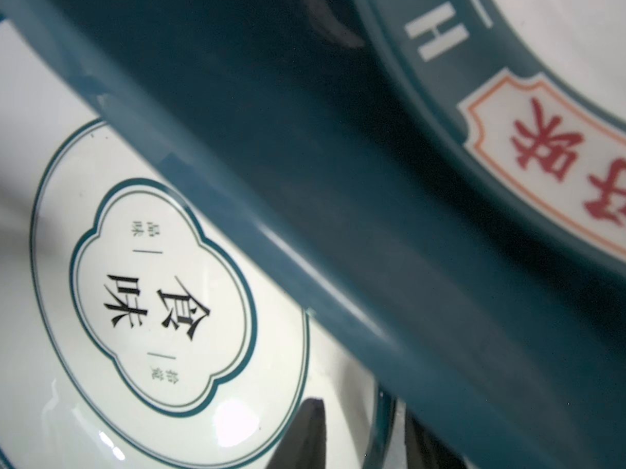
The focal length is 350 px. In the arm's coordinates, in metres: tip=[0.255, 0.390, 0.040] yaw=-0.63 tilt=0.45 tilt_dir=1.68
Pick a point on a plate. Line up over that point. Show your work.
Plate: pixel (146, 364)
Spot straight below the gripper: (374, 378)
Error right in the image ≈ -0.095 m
Error up in the image ≈ -0.012 m (as if seen from straight overhead; perspective puts the point's pixel above the landing spot)
Image right, in the arm's axes = (cos(yaw), sin(yaw)) = (cos(-0.63), sin(-0.63)) = (0.808, -0.589)
Image up, in the arm's axes = (-sin(yaw), cos(yaw)) = (0.589, 0.808)
Move = error right · image right + error up · image up = -0.095 · (0.808, -0.589) + (-0.012) · (0.589, 0.808) = (-0.084, 0.046) m
New position = tip + move = (0.255, 0.390) + (-0.084, 0.046) = (0.171, 0.436) m
Distance to move = √((-0.084)² + 0.046²) = 0.096 m
Lined up before the move (within 0.02 m)? 0.096 ≥ 0.02, so no
